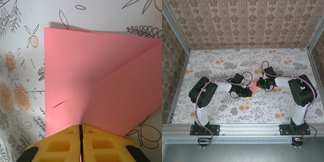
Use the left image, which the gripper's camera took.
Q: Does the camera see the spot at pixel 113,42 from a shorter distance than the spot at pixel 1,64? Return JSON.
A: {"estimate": true}
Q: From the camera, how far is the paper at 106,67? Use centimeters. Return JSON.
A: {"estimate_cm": 7.0}
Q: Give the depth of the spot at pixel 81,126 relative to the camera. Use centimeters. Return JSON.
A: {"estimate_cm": 8.4}
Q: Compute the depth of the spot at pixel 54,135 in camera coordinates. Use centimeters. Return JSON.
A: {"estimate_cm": 7.4}
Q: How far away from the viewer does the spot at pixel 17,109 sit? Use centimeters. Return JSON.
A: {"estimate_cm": 14.8}
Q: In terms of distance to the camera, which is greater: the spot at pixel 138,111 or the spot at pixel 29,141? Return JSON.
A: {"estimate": "spot at pixel 29,141"}
